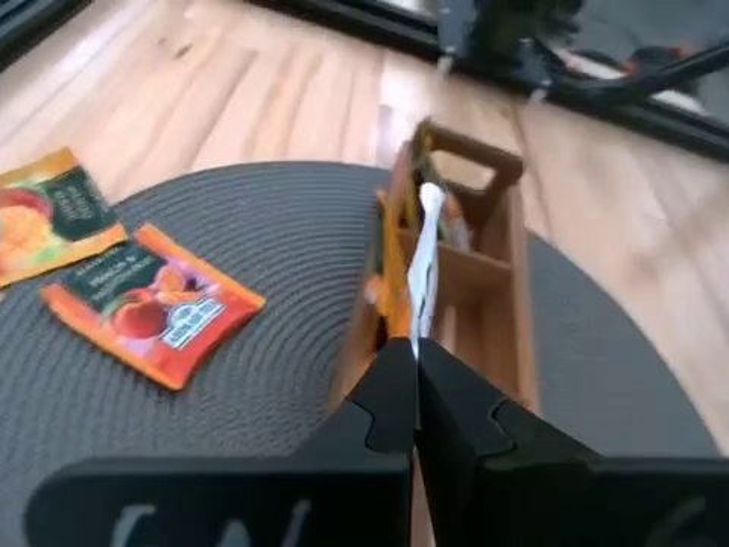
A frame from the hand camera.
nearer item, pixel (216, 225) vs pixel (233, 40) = pixel (216, 225)
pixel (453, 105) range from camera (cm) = 46.5
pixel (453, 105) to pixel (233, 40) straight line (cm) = 20.6
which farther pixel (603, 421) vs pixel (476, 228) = pixel (476, 228)
